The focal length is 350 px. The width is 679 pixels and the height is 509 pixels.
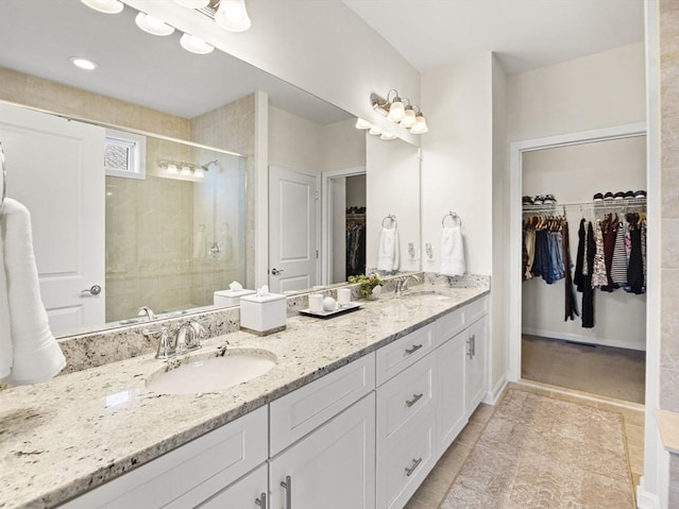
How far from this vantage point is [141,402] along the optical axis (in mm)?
862

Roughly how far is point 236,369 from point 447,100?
2715 millimetres

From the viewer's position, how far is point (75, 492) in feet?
1.90

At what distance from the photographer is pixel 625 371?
11.0 feet

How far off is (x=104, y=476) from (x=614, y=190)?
195 inches

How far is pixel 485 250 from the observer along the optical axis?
2.78 metres

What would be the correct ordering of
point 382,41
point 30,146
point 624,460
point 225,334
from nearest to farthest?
1. point 30,146
2. point 225,334
3. point 624,460
4. point 382,41

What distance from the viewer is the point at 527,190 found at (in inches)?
176

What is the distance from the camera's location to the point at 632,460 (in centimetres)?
205

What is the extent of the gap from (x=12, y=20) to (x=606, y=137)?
138 inches

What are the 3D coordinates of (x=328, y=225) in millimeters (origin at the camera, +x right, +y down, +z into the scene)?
(-65, -176, 2172)

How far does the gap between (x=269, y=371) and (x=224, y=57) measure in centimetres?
130

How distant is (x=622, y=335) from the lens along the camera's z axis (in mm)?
3993

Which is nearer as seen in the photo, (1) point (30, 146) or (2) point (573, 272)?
(1) point (30, 146)

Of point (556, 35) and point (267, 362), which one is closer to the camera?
point (267, 362)

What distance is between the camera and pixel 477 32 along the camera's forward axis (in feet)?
8.11

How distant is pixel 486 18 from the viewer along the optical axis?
2320mm

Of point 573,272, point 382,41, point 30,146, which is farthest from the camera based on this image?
point 573,272

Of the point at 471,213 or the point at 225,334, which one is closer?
the point at 225,334

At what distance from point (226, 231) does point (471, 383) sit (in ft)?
6.19

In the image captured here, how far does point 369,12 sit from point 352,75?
41 cm

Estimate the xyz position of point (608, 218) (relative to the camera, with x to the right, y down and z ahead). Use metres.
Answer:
(2.92, -0.39, 3.84)

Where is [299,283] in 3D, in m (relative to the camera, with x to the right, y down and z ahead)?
(-0.22, 0.16, 1.95)
